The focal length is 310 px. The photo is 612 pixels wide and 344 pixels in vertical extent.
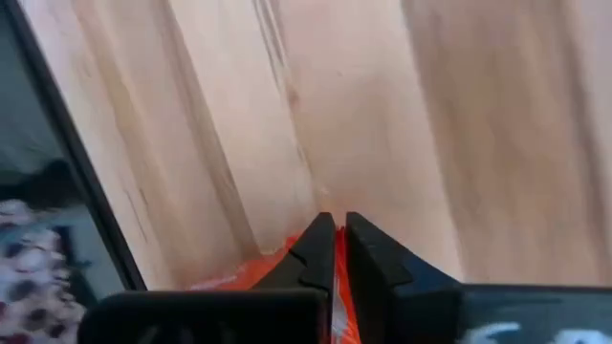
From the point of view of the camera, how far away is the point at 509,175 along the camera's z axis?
10.2 cm

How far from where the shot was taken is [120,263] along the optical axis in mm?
199

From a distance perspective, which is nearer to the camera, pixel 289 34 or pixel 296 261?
pixel 296 261

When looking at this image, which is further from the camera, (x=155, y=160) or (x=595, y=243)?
(x=155, y=160)

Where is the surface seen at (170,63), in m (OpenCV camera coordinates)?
(-0.063, -0.049, 0.139)

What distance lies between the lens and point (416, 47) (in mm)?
101

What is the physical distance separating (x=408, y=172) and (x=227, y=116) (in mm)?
80

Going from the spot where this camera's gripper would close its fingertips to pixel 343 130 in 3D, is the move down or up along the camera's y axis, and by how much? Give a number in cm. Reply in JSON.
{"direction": "up", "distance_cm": 3.5}

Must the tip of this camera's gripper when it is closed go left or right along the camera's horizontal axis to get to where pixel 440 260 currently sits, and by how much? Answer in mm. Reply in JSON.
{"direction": "right", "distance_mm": 39}

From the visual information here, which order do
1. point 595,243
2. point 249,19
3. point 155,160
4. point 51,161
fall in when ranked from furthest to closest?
point 51,161
point 155,160
point 249,19
point 595,243

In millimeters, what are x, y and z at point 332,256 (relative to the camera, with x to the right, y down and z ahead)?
(5, 19, 72)

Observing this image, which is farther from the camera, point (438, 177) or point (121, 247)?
point (121, 247)

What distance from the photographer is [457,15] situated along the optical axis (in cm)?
9.4

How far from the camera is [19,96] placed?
7.13 inches

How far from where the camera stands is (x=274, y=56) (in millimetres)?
120

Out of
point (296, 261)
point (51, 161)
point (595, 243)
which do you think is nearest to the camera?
point (296, 261)

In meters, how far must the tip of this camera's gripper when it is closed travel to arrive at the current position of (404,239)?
0.03

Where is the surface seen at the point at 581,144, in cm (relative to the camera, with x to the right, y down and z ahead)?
(8.1, -0.8, 9.2)

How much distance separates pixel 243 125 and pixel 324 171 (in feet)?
0.13

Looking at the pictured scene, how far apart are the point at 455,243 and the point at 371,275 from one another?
2.38 inches

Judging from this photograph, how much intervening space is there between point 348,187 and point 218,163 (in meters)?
0.06

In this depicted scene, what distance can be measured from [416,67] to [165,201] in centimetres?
13.9

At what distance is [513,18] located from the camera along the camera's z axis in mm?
89

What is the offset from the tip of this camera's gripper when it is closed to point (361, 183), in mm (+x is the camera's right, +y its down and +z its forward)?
(9, -14, 13)

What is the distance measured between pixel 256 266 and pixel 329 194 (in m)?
0.06

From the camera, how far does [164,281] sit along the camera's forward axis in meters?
0.19

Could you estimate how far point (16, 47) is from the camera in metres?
0.17
